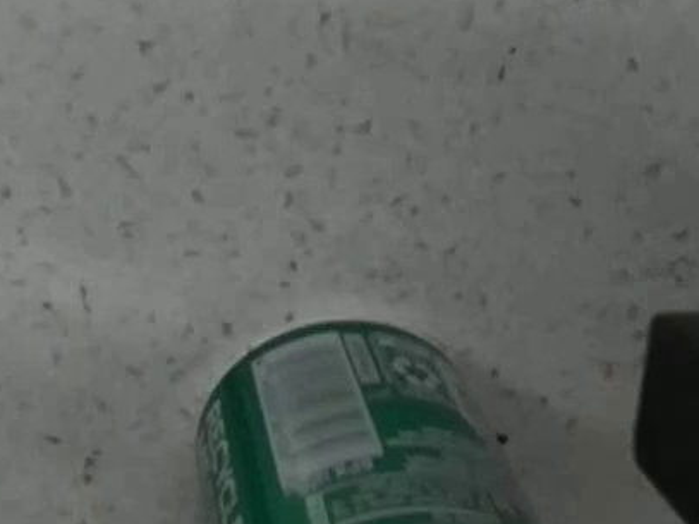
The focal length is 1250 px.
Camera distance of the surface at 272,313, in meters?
0.255
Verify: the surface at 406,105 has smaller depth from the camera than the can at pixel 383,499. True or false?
false
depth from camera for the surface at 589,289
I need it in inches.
10.5
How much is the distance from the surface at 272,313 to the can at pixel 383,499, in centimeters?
5.9
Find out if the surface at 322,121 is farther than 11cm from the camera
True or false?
true
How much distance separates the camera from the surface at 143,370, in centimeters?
25.4
